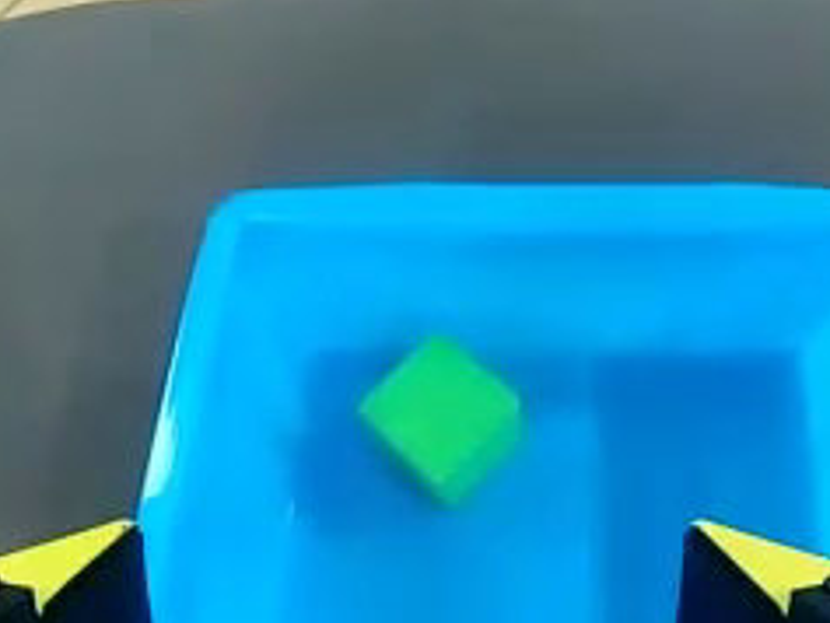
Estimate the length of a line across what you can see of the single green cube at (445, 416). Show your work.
True span ≈ 3.3 cm
Endpoints: (398, 464), (492, 370)
Apparent span = √((492 − 398)² + (464 − 370)²) = 133 px
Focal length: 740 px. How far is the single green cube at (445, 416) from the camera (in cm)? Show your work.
Distance from the camera = focal length × true span / apparent span = 740 × 3.3 / 133 = 18.4 cm
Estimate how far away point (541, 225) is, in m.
0.162
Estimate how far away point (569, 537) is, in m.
0.187
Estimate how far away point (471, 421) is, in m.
0.181
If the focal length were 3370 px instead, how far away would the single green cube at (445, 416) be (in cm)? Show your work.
Distance from the camera = focal length × true span / apparent span = 3370 × 3.3 / 133 = 83.6 cm
